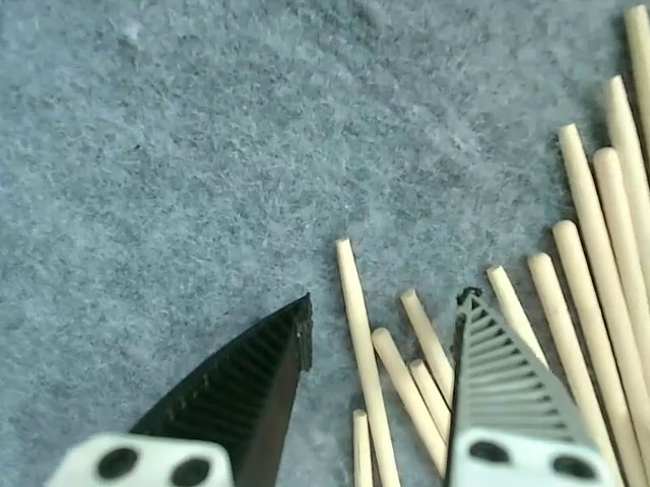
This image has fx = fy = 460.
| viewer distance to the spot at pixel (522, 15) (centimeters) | 11.6 |
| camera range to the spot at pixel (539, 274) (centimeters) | 12.8 |
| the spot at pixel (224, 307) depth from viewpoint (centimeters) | 13.4 |
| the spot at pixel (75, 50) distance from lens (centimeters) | 11.8 |
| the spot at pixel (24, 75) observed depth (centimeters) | 11.9 |
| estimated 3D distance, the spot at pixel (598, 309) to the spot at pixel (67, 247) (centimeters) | 15.1 |
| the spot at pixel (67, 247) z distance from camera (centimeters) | 12.9 |
